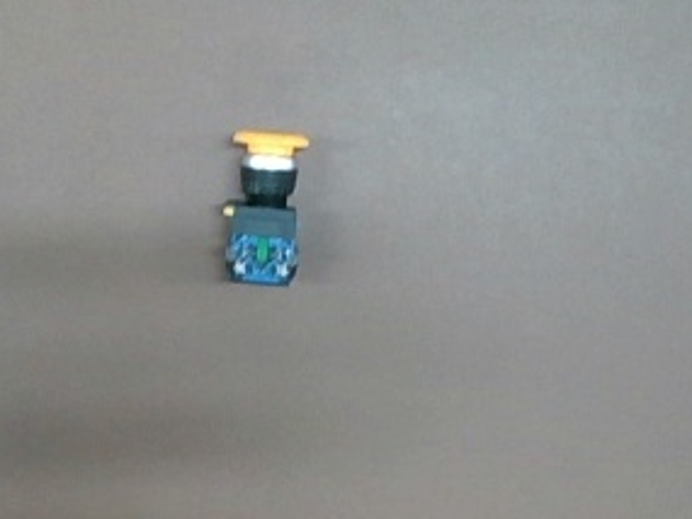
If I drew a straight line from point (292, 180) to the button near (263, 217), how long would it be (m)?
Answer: 0.024 meters
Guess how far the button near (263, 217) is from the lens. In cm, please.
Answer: I'd say 49.1 centimeters.
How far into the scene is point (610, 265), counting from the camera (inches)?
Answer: Roughly 20.7 inches.
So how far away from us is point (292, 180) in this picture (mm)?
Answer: Roughly 493 millimeters from the viewpoint.
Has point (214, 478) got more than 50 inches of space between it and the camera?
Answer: no
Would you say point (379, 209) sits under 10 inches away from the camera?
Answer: no
